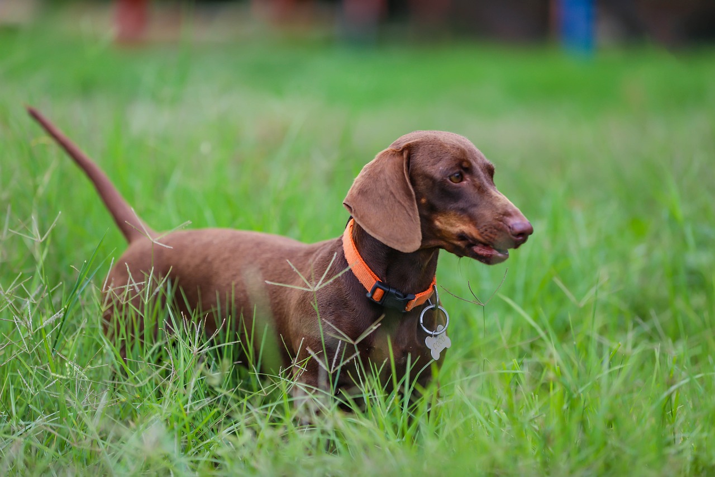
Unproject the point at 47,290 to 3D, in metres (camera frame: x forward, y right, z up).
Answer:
(2.65, -1.22, -0.20)

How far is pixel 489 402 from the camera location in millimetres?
1981

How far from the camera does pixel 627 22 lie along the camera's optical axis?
637 inches

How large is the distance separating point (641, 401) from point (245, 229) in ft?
6.16

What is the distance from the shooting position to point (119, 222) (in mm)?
2723

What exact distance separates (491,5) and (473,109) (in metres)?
11.9

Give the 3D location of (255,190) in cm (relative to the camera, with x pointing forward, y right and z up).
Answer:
(385, -59, 27)

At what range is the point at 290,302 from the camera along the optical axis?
230cm

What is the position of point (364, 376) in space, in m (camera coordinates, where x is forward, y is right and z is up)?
(2.10, 0.02, -0.43)

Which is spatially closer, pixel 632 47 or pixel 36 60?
pixel 36 60

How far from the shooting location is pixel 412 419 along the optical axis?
7.48 feet

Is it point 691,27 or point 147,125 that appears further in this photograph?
point 691,27

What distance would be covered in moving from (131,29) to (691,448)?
14.1m

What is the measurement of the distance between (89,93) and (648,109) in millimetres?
6131

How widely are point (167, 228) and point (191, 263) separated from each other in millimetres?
576

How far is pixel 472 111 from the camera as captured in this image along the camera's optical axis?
8320mm

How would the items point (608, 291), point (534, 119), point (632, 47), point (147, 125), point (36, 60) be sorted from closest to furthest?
point (608, 291) → point (147, 125) → point (36, 60) → point (534, 119) → point (632, 47)

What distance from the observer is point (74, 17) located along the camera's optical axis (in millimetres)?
14812

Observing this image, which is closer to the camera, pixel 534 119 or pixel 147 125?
pixel 147 125

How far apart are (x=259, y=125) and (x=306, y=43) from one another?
10.2 meters

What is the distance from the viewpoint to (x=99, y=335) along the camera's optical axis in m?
2.37

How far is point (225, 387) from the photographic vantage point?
2.10 metres

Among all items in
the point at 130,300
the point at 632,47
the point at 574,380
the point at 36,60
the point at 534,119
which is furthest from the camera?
the point at 632,47
